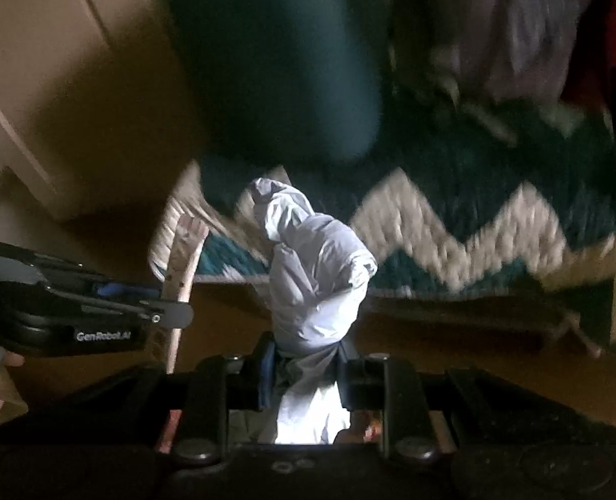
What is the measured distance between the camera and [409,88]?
19.15 inches

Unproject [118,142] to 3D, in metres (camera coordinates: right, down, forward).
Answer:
(-0.544, -0.310, 0.947)

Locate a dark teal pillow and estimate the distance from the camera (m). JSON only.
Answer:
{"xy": [274, 62], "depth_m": 0.327}

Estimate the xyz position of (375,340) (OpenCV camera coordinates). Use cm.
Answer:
(12.9, 17.4, 69.9)

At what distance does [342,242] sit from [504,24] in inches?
15.66

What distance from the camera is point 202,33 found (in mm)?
318

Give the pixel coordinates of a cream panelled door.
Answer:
(3, 62)

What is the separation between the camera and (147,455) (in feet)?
0.168

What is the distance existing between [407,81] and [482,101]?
113mm

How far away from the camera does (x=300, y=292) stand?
0.124 metres

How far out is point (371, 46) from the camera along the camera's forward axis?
0.352 meters

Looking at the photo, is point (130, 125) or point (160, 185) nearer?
point (130, 125)

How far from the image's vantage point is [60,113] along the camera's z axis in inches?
33.34

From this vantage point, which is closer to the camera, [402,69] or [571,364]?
[402,69]

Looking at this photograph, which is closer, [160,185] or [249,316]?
[249,316]

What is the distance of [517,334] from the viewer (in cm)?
62.8

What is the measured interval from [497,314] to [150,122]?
0.922m

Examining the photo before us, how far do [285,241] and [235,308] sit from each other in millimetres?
704

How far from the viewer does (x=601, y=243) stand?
0.324 meters
